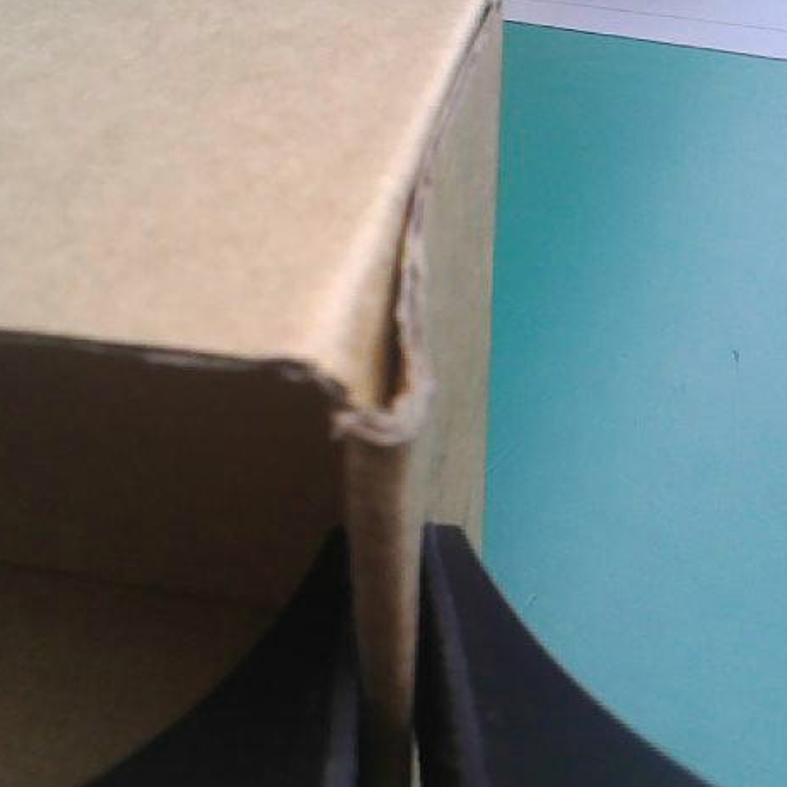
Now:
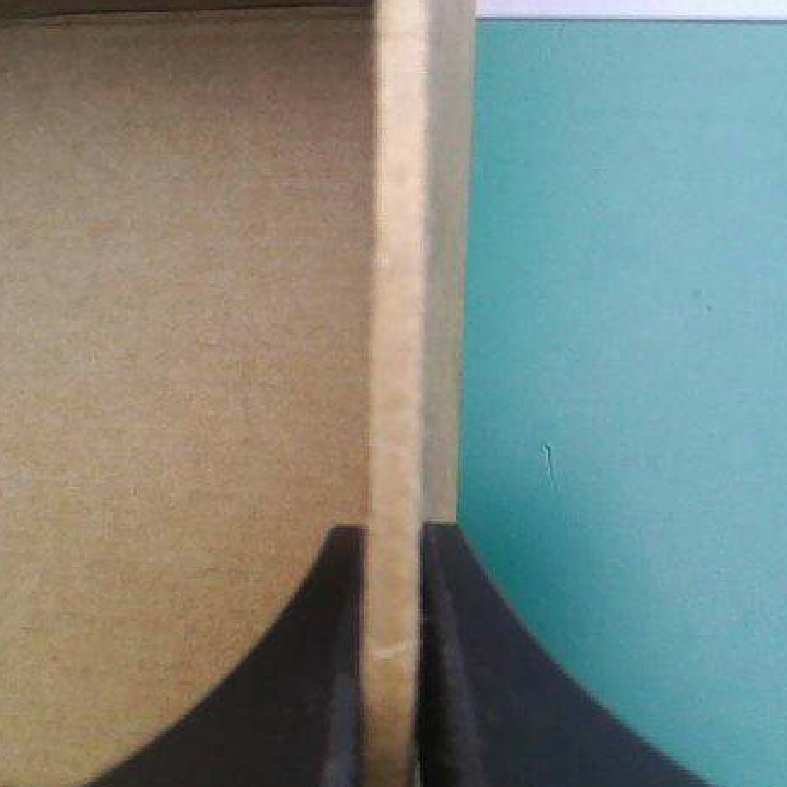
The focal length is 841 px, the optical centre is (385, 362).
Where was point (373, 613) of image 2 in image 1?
moved
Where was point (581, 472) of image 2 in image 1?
[760, 355]
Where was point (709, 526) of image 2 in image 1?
out of view
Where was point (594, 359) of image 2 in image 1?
[781, 266]
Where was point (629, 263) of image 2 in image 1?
out of view
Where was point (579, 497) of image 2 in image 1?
[757, 377]
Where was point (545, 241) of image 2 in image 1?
[734, 169]
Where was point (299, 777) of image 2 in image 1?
on the gripper
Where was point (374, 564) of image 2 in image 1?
moved
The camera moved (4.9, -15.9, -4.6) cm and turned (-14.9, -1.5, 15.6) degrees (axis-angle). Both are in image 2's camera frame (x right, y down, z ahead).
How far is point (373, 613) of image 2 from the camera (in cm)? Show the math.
Match in image 1: it moved, so can't triangulate
Depth ≈ 8.8 cm
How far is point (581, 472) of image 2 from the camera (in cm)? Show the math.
Match in image 1: (760, 355)
Lens distortion: small
With the camera's turn undone = (760, 355) rotated by (14.9, 1.5, -15.6) degrees = (760, 19)
Shift in y = 19 - 472 = -453 px
Pixels from centre = 19 - 362 = -343 px
Depth = (focal length × move down - pixels from centre × move ahead) / shift = (841 × (-15.9) - (-343) × (-4.6)) / (-453) = (-13371.9 - 1577.8) / (-453) = -14949.7 / (-453) = 33.0 cm
